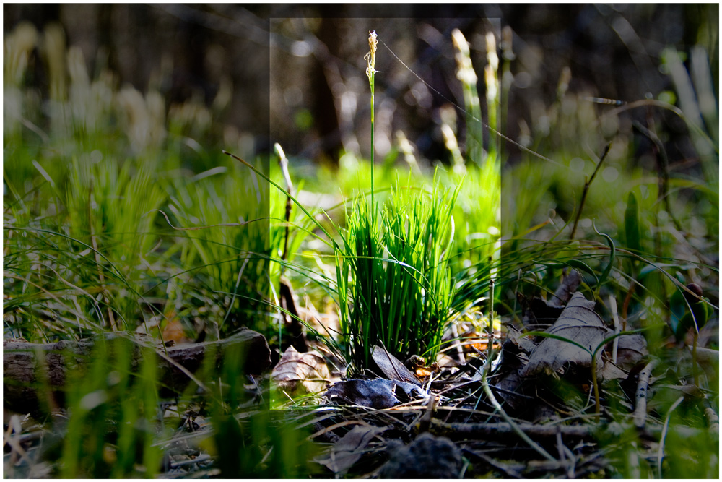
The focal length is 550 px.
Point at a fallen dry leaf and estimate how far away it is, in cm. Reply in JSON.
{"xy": [374, 392], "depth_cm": 26.8}
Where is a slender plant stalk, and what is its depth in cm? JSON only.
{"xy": [587, 190], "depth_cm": 34.2}
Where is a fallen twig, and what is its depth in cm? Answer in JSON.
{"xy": [642, 394], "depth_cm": 26.0}
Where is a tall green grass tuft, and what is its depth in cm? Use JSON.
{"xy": [397, 274], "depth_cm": 28.4}
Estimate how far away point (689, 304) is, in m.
0.29
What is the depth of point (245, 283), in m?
0.36
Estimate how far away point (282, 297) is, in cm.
36.7
